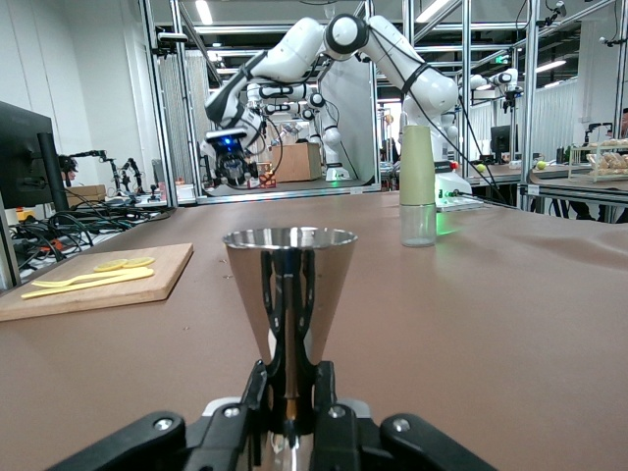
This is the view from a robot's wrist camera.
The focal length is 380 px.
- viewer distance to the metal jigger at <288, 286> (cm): 11.7
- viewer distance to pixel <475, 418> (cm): 25.9
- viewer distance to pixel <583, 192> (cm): 158.9
